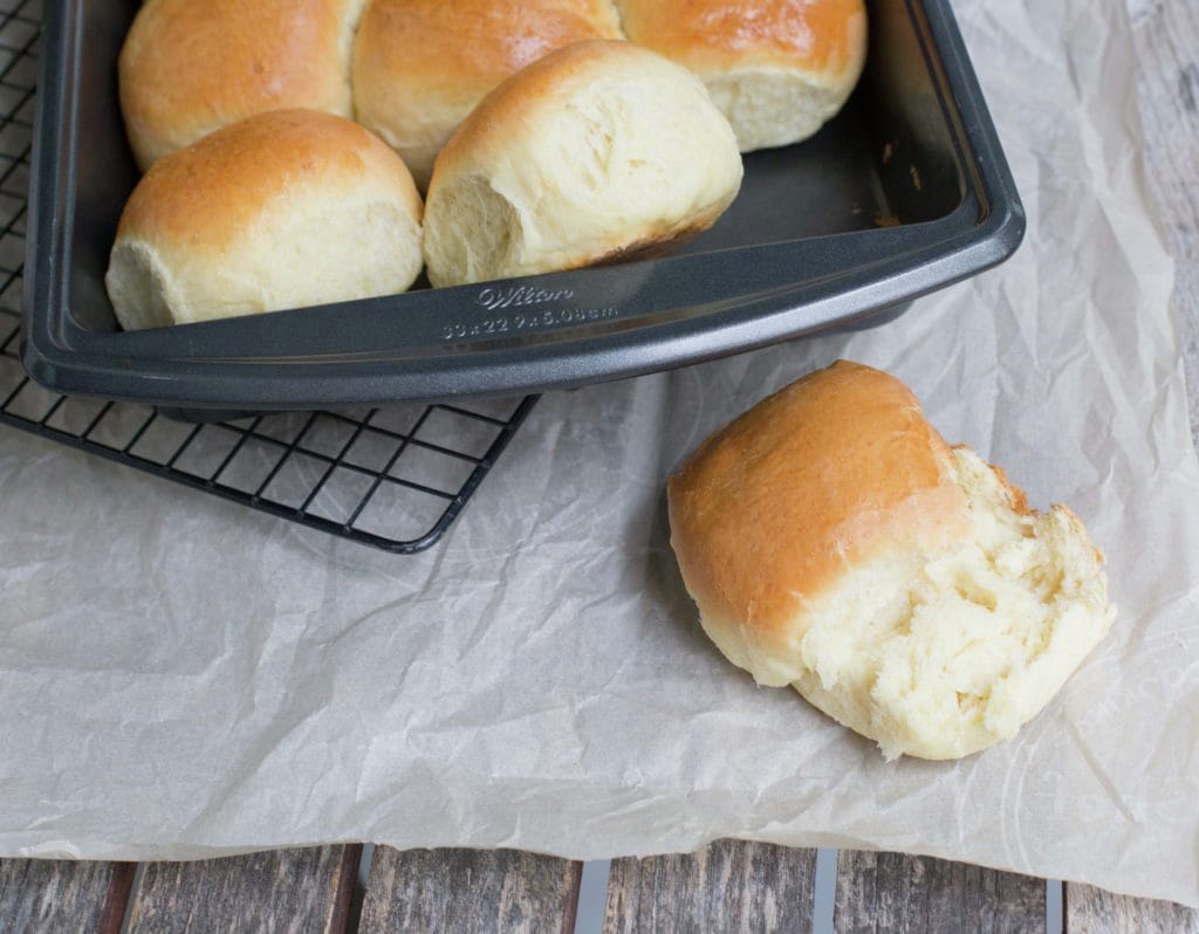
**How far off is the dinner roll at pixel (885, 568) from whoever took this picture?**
45.4 centimetres

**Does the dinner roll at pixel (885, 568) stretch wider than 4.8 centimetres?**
yes

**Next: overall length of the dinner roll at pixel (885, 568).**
10.5 centimetres

